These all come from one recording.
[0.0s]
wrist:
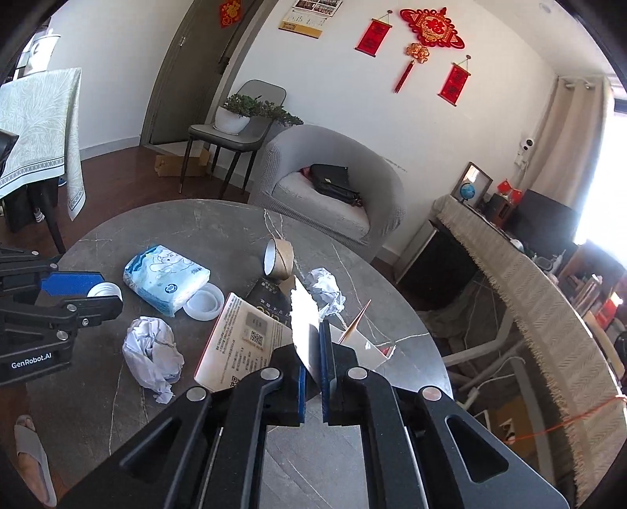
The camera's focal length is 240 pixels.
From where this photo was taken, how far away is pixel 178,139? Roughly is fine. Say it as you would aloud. Two hundred ten centimetres.
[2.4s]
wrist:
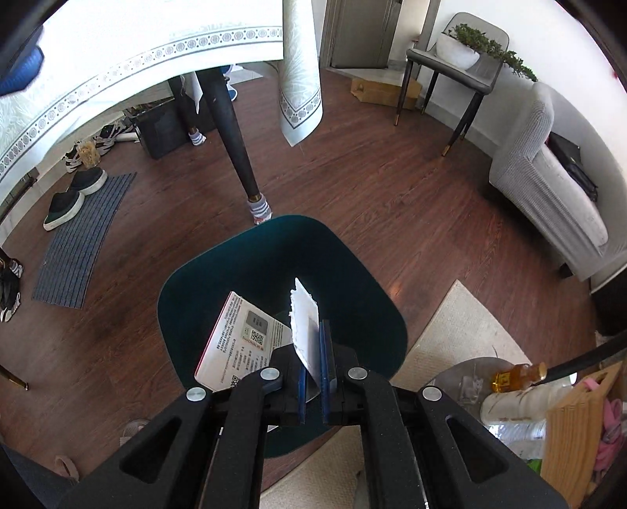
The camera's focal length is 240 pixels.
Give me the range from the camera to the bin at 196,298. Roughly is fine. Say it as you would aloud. Twenty-eight centimetres.
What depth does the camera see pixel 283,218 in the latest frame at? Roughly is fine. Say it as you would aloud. Twenty-eight centimetres.
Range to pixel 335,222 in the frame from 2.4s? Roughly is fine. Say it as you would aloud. Sixty-six centimetres.
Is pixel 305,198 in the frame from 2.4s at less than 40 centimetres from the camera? Nope.
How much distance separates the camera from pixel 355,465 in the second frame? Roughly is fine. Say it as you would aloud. Thirty-five centimetres.
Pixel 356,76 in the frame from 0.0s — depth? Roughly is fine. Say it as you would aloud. One hundred twenty centimetres.
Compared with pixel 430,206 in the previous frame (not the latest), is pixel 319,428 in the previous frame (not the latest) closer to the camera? Yep.
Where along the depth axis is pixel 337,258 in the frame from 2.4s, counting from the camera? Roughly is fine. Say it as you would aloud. Twenty-nine centimetres.
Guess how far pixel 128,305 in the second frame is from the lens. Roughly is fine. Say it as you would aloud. Forty-seven centimetres.
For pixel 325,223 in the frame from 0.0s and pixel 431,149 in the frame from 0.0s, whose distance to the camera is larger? Pixel 431,149 in the frame from 0.0s.
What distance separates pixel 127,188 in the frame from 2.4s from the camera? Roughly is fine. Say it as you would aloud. Sixty-seven centimetres.
